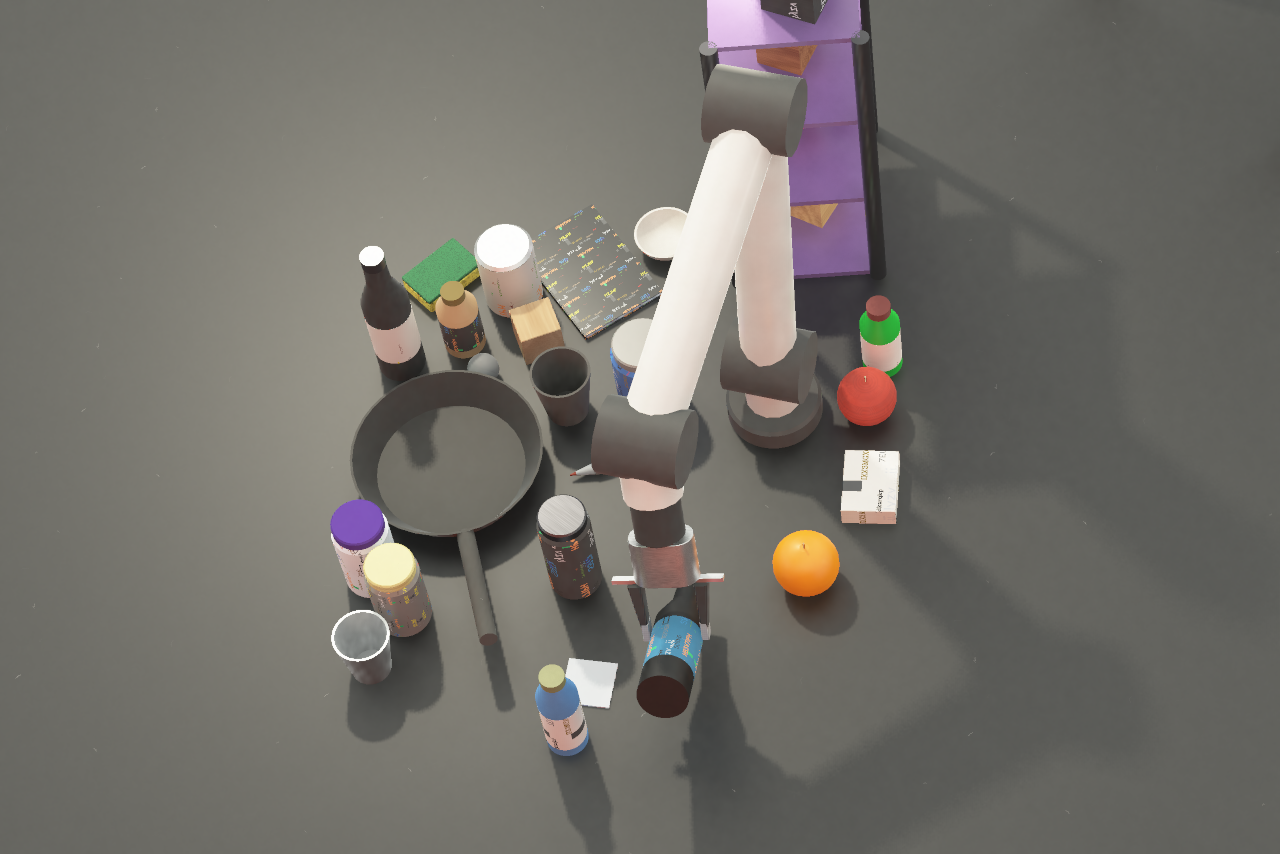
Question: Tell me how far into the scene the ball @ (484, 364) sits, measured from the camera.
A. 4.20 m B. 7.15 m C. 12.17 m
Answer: A.

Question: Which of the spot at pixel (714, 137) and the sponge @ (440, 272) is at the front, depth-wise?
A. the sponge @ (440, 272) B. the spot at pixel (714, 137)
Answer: B.

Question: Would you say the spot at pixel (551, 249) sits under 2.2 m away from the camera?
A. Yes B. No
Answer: B.

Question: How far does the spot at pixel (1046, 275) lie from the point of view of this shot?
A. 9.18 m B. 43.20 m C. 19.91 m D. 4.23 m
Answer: D.

